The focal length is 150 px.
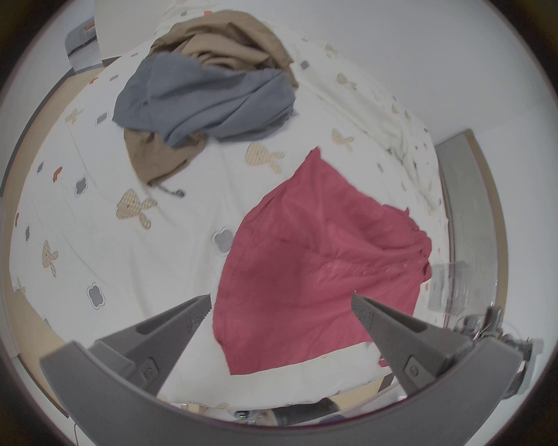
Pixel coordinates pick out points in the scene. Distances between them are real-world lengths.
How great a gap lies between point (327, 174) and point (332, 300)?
0.854 ft

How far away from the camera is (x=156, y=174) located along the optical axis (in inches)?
7.85

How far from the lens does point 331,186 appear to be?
11.61 inches

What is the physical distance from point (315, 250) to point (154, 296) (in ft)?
0.948

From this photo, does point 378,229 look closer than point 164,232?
No

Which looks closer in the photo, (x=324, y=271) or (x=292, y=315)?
(x=292, y=315)

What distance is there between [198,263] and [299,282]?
0.572ft

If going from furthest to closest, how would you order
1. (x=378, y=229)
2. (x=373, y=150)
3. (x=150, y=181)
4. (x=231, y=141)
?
(x=373, y=150)
(x=378, y=229)
(x=231, y=141)
(x=150, y=181)

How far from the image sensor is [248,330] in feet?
0.718

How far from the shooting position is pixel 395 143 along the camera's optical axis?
453mm

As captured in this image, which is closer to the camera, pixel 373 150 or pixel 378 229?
pixel 378 229

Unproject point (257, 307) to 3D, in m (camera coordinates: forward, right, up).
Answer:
(0.230, -0.035, -0.138)

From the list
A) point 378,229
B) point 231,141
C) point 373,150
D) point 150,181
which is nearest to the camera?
point 150,181

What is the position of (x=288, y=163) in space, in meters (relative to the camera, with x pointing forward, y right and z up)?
(0.308, 0.020, 0.128)

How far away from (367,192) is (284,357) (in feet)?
1.438

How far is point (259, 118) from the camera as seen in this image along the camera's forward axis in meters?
0.240

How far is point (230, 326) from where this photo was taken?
0.213 meters

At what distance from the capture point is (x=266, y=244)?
0.253 m

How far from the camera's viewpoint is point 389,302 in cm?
30.6

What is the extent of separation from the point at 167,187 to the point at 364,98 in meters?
0.651

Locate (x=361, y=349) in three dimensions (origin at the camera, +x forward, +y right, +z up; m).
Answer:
(0.289, 0.214, -0.327)

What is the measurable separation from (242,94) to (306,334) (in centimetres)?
44.8

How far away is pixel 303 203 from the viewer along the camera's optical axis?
273 millimetres
